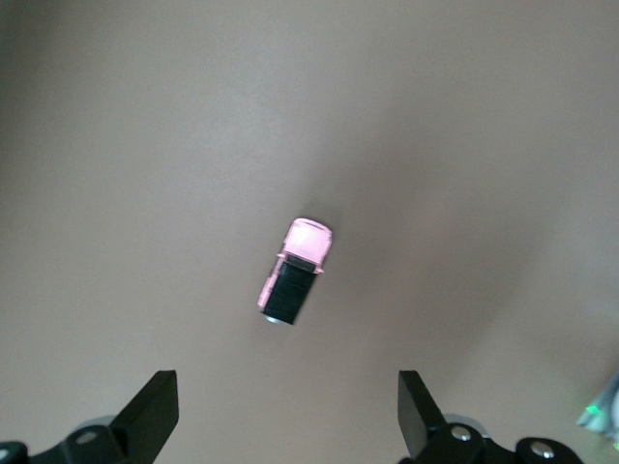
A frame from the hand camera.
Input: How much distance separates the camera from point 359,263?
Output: 0.490 metres
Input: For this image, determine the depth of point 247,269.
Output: 0.482 metres
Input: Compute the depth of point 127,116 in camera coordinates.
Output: 0.431 metres
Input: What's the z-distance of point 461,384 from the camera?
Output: 0.536 metres
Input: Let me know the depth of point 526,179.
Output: 0.474 metres
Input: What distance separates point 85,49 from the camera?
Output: 0.413 metres
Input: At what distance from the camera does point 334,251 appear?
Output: 0.484 metres
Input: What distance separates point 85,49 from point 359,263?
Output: 0.404 metres
